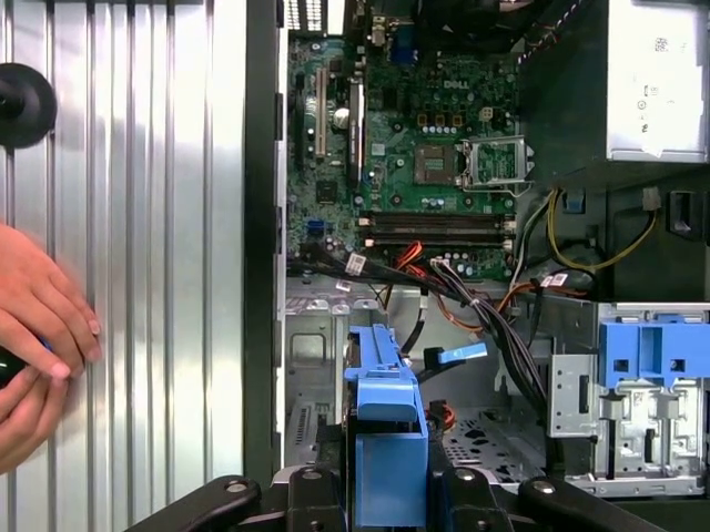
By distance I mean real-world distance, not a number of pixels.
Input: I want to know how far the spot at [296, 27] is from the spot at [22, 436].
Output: Close to 45.1 cm.
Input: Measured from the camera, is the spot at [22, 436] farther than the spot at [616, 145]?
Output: Yes.
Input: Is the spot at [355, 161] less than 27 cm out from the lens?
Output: No.
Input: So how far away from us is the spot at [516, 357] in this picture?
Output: The camera is 35.9 cm from the spot at [516, 357].
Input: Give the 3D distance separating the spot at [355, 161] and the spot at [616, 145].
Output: About 19.9 cm apart.
